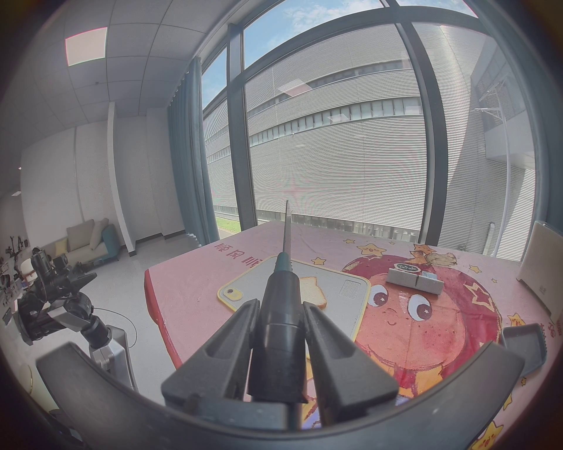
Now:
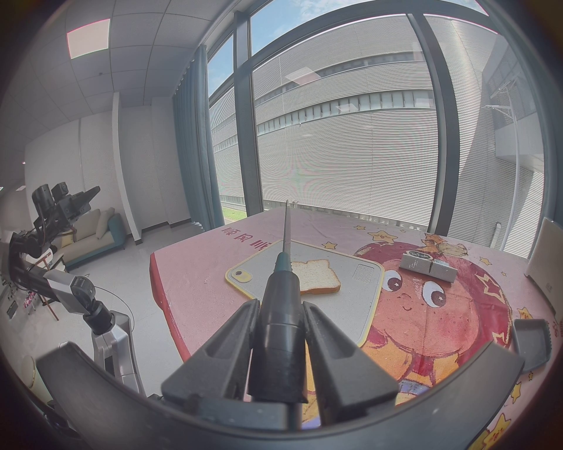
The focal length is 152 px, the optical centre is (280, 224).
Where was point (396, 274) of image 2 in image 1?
[383, 289]
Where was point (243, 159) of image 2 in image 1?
[236, 172]
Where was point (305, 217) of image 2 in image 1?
[296, 231]
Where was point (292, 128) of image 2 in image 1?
[285, 139]
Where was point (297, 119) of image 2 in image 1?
[290, 129]
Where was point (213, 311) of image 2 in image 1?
[206, 328]
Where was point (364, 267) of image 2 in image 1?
[351, 283]
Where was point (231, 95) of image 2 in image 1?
[225, 107]
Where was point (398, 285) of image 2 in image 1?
[384, 299]
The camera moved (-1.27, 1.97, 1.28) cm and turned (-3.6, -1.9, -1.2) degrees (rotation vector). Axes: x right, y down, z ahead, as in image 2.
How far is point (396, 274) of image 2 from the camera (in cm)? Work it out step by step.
In image 1: (383, 289)
Lens distortion: too large to triangulate
Depth ~ 23.2 cm
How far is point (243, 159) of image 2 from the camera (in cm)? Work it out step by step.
In image 1: (236, 172)
Lens distortion: small
Corrected for the turn = (236, 172) rotated by (3.6, 1.9, 1.2) degrees = (242, 161)
Parallax in y = 161 - 159 = 2 px, too small to triangulate
Depth ~ 128.6 cm
